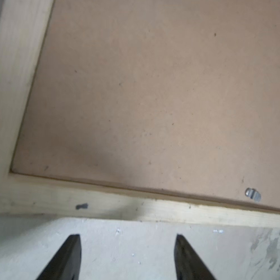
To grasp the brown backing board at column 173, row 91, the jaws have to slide right.
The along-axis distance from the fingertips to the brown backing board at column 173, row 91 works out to 5.7 centimetres.
